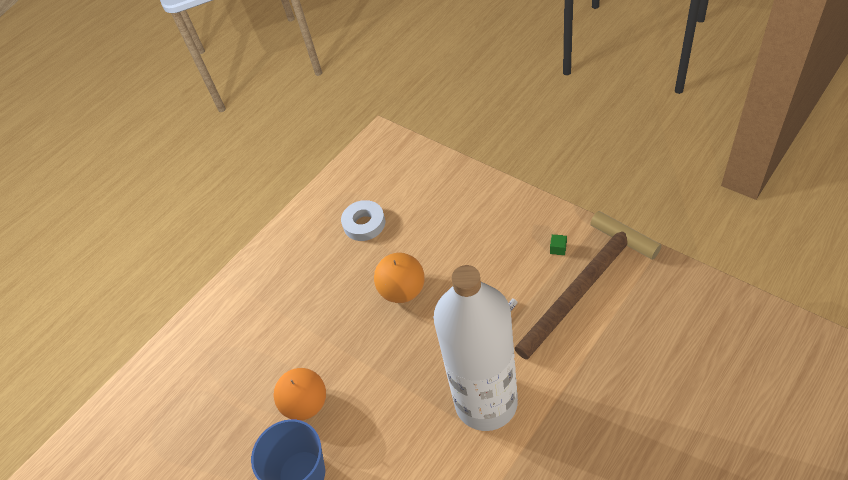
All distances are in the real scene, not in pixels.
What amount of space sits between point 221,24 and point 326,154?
94.2cm

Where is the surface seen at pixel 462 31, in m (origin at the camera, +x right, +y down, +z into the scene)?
(0.146, -0.789, 2.781)

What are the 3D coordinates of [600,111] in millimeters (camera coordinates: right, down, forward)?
(585, -426, 2436)

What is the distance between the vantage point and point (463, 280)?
2.531 feet

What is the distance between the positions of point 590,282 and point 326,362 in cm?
40.9

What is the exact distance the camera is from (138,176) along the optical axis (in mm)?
2549

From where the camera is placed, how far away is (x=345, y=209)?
1239 millimetres

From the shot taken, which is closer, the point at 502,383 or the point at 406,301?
the point at 502,383

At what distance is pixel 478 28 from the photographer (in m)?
2.779

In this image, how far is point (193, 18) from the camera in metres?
3.072

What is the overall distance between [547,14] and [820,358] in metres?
2.049

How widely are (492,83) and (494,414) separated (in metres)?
1.814

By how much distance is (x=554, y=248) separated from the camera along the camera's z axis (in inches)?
44.71

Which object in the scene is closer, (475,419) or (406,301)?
(475,419)

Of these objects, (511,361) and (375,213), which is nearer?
(511,361)

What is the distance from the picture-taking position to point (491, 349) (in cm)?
82.0

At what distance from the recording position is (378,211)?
1226mm

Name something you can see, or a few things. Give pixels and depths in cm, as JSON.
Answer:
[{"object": "block", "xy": [558, 244], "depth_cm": 113.2}]
